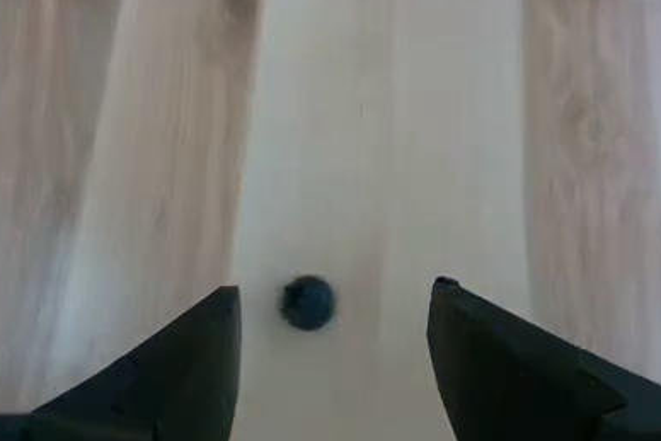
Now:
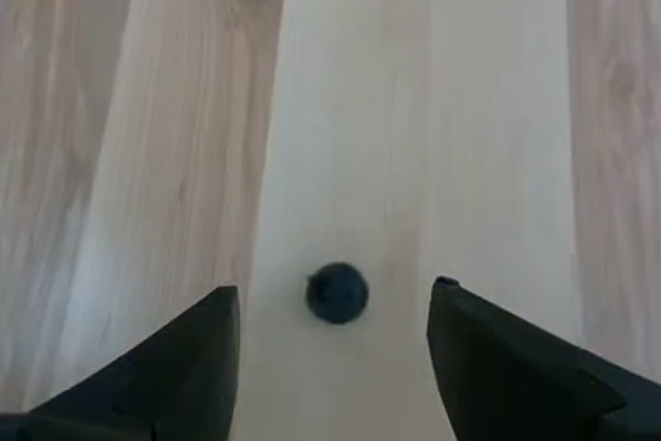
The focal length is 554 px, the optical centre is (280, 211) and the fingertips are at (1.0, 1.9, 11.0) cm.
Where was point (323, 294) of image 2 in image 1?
[297, 303]
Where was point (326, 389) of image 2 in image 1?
[300, 391]
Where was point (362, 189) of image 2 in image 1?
[331, 207]
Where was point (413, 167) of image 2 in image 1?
[378, 186]
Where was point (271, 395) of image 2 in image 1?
[249, 398]
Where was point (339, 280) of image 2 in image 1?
[310, 290]
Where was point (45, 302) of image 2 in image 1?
[36, 317]
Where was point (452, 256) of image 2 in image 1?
[416, 268]
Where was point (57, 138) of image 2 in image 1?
[45, 167]
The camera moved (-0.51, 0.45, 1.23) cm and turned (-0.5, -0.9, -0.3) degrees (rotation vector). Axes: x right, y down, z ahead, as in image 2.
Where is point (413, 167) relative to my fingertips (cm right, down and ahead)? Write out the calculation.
Same point in image 1: (378, 186)
Lens distortion: small
Corrected for the turn = (378, 186) rotated by (0.5, 0.9, 0.3) degrees = (387, 182)
Parallax in x = 387 - 413 = -26 px
Pixels from centre = 387 - 280 = 107 px
Depth = (focal length * move right - pixels from centre * move ahead) / parallax = (554 * (-0.51) - 107 * 1.23) / (-26) = (-282.54 - 131.61) / (-26) = -414.15 / (-26) = 15.9 cm
Right of the camera = (x - centre x) * depth / focal length = (413 - 280) * 15.9 / 554 = 3.8 cm
Down from the camera = (y - centre y) * depth / focal length = (167 - 211) * 15.9 / 554 = -1.3 cm
Offset = (right, down, depth) - fingertips = (3.8, -1.3, 15.9) - (1.0, 1.9, 11.0) = (2.8, -3.2, 4.9) cm
Would the fingertips close on that exact spot? no
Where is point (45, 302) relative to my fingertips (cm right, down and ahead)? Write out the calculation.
Same point in image 1: (36, 317)
Lens distortion: small
Corrected for the turn = (36, 317) rotated by (0.5, 0.9, 0.3) degrees = (46, 310)
Parallax in y = 310 - 302 = 8 px, too small to triangulate
Depth by eye: about 13.6 cm
Right of the camera = (x - centre x) * depth / focal length = (45 - 280) * 13.6 / 554 = -5.8 cm
Down from the camera = (y - centre y) * depth / focal length = (302 - 211) * 13.6 / 554 = 2.2 cm
Offset = (right, down, depth) - fingertips = (-5.8, 2.2, 13.6) - (1.0, 1.9, 11.0) = (-6.8, 0.3, 2.6) cm
Would the fingertips close on that exact spot? no
